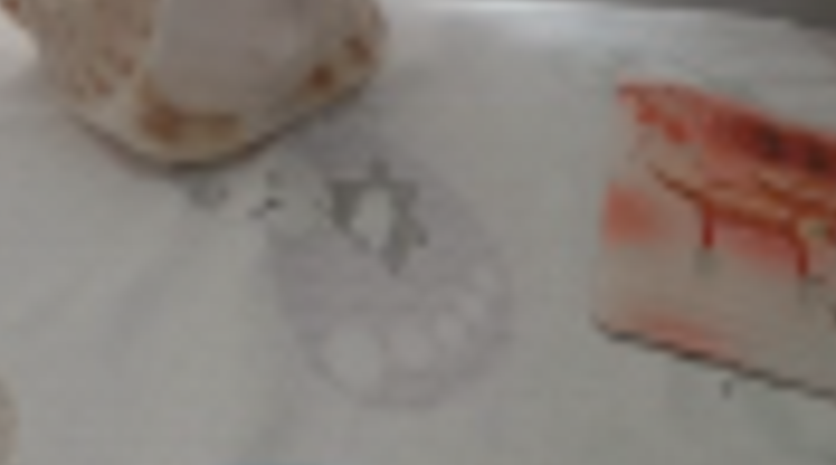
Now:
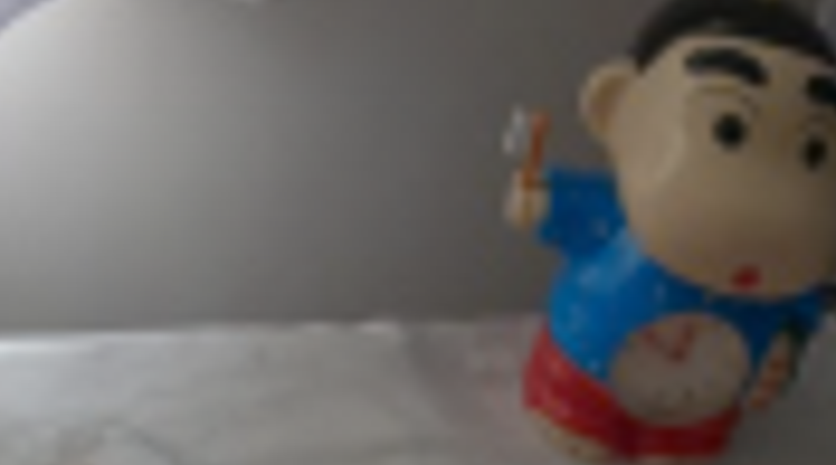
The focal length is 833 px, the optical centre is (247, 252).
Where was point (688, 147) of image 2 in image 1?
out of view
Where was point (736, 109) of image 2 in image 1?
out of view
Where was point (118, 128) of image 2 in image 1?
out of view
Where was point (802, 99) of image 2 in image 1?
out of view
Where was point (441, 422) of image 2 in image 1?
out of view
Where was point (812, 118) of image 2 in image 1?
out of view
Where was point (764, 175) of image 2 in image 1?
out of view
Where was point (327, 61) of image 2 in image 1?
out of view
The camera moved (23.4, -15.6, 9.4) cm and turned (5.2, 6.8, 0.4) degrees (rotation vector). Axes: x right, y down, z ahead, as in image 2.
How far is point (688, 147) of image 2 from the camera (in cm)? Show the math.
Same point in image 1: out of view, so can't triangulate
Depth by eye ≈ 26.9 cm
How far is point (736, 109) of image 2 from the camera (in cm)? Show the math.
Same point in image 1: out of view, so can't triangulate
Depth by eye ≈ 25.4 cm
